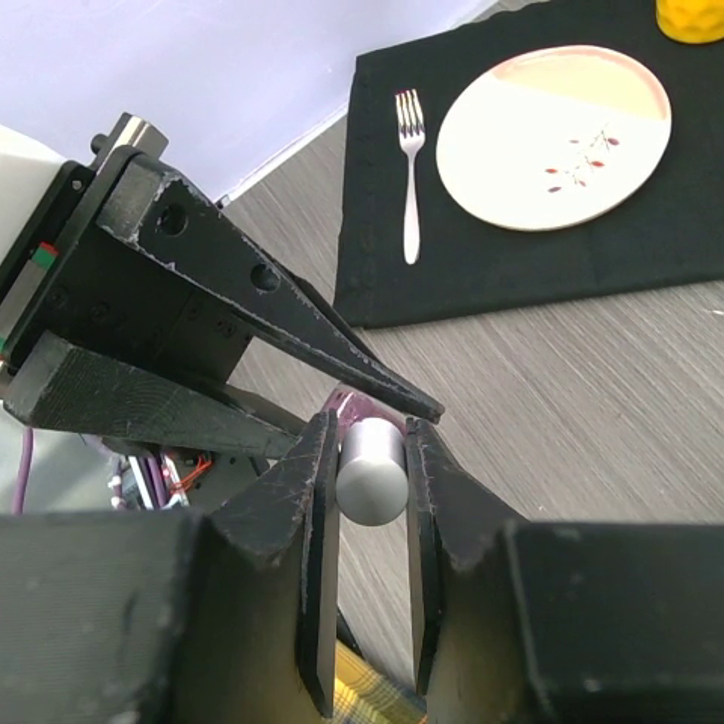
Query: To set a sponge in the opposite half of the image from the plate at (561,128), should the robot put it in the right or left half?
Result: left
Query: Reading the photo right to left like a line of Arabic text, do you come to the plate at (561,128) after or before the photo's centre?
Result: before
